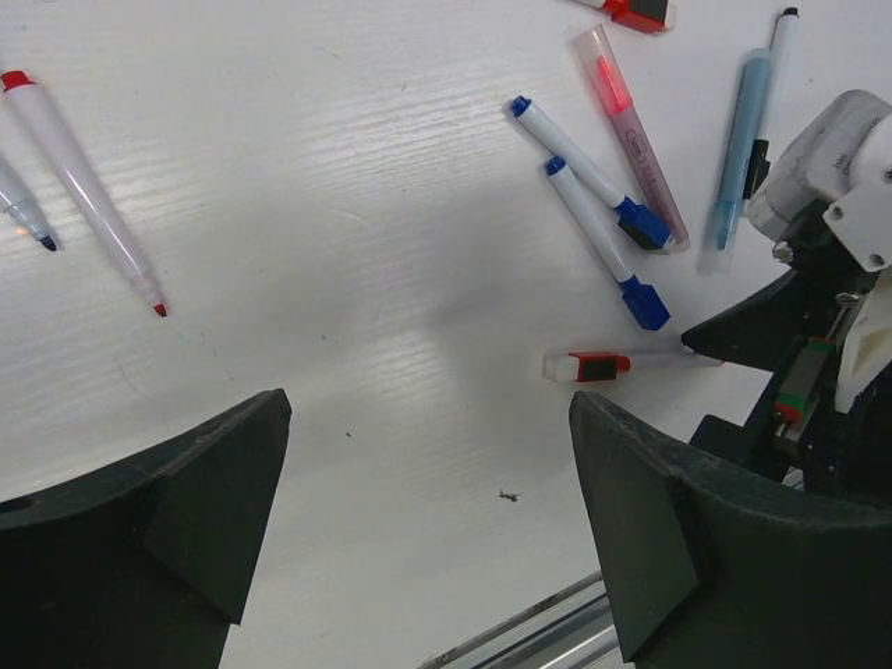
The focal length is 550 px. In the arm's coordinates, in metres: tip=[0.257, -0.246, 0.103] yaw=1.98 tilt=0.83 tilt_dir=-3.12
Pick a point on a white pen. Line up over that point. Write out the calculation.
White pen: pixel (32, 105)
Where the gripper would land: (354, 353)
Gap right in the image: about -0.105 m
Gap up in the image: about 0.090 m
Image right, in the arm's axes = (cos(yaw), sin(yaw)) = (cos(1.98), sin(1.98)) = (-0.398, 0.917)
Image up, in the arm's axes = (-sin(yaw), cos(yaw)) = (-0.917, -0.398)
Move = gap right * image right + gap up * image up = -0.105 * (-0.398, 0.917) + 0.090 * (-0.917, -0.398) = (-0.041, -0.132) m
New position = tip + move = (0.257, -0.246) + (-0.041, -0.132) = (0.216, -0.378) m
Distance to move = sqrt((-0.041)^2 + (-0.132)^2) = 0.138 m
Lined up already (within 0.02 m)? 0.138 >= 0.02, so no
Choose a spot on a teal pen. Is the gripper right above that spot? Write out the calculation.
Teal pen: pixel (757, 70)
Where the gripper would land: (354, 353)
Gap right in the image: about 0.215 m
Gap up in the image: about 0.139 m
Image right, in the arm's axes = (cos(yaw), sin(yaw)) = (cos(1.98), sin(1.98)) = (-0.398, 0.917)
Image up, in the arm's axes = (-sin(yaw), cos(yaw)) = (-0.917, -0.398)
Move = gap right * image right + gap up * image up = 0.215 * (-0.398, 0.917) + 0.139 * (-0.917, -0.398) = (-0.213, 0.142) m
New position = tip + move = (0.257, -0.246) + (-0.213, 0.142) = (0.044, -0.104) m
Distance to move = sqrt((-0.213)^2 + 0.142^2) = 0.256 m
Lined up (within 0.02 m)? 0.256 >= 0.02, so no
